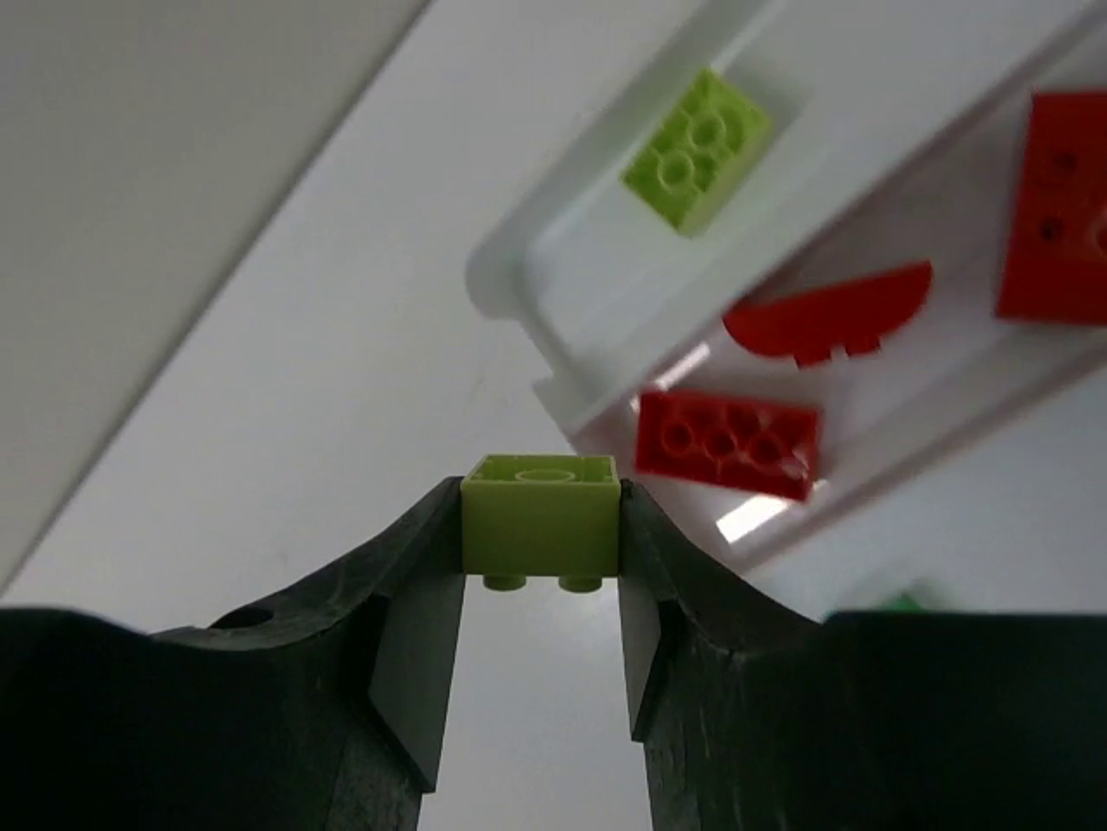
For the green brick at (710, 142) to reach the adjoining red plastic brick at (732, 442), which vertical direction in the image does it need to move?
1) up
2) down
2) down
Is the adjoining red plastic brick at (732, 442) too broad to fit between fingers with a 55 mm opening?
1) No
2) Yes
1) No
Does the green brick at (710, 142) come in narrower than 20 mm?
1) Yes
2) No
2) No
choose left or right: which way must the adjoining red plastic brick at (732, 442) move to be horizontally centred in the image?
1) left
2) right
1) left
